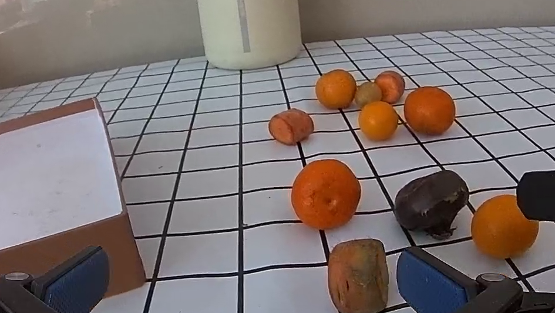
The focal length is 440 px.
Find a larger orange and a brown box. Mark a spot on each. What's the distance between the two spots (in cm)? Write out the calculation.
Larger orange: at (429, 107), depth ≈ 31.8 cm
Brown box: at (14, 195), depth ≈ 31.3 cm
Gap across the image ≈ 33.2 cm
Depth gap = 31.8 - 31.3 = 0.5 cm
Straight-line distance = √(gap across the image² + depth gap²) = √(33.2² + 0.5²) = 33.2 cm
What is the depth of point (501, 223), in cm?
18.7
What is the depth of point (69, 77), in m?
0.641
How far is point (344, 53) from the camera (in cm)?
57.3
